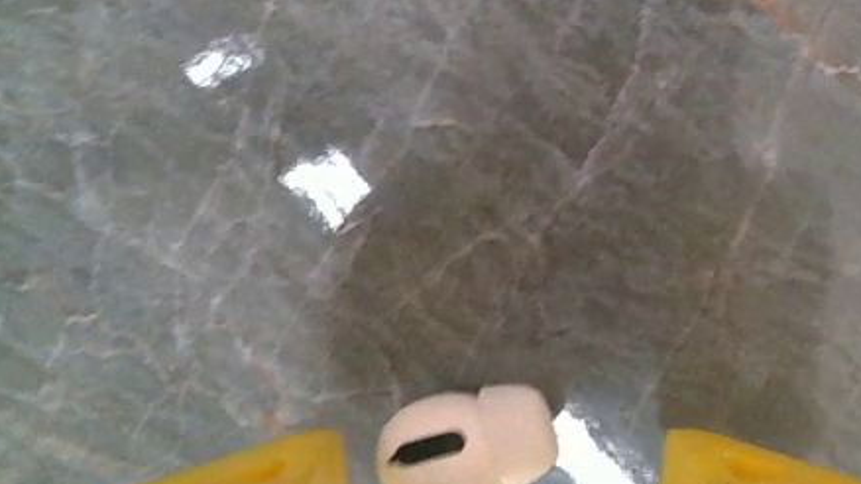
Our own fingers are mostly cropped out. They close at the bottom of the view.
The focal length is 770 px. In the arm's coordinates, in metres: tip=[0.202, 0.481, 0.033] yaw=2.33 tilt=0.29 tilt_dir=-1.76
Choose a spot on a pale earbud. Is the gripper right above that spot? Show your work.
Pale earbud: pixel (457, 449)
Where the gripper would land: (510, 445)
Error right in the picture ≈ -0.007 m
Error up in the picture ≈ 0.000 m
Picture right, in the arm's axes = (cos(yaw), sin(yaw)) = (cos(2.33), sin(2.33)) = (-0.688, 0.725)
Picture up, in the arm's axes = (-sin(yaw), cos(yaw)) = (-0.725, -0.688)
Move = error right × picture right + error up × picture up = -0.007 × (-0.688, 0.725) + 0.000 × (-0.725, -0.688) = (0.005, -0.005) m
Goal = tip + move = (0.202, 0.481) + (0.005, -0.005) = (0.207, 0.476) m
Length of the move = √(0.005² + (-0.005)²) = 0.007 m
Lined up (within 0.02 m)? 0.007 < 0.02, so yes
